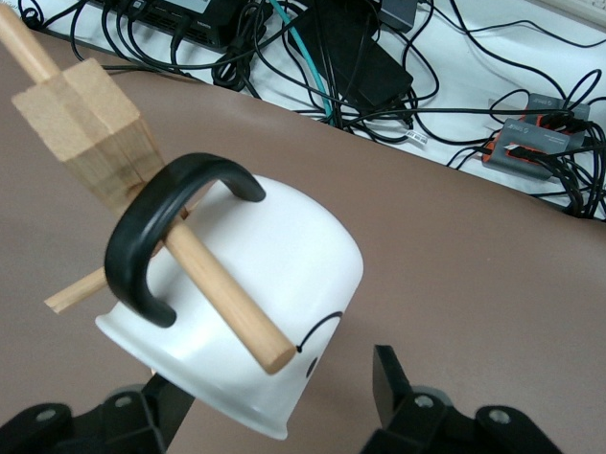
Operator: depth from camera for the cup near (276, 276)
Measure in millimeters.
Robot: About 134 mm.
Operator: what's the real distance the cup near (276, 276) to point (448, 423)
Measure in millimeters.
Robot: About 70 mm.
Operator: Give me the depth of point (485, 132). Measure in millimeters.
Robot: About 553 mm.
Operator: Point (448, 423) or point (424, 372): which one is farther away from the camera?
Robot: Point (424, 372).
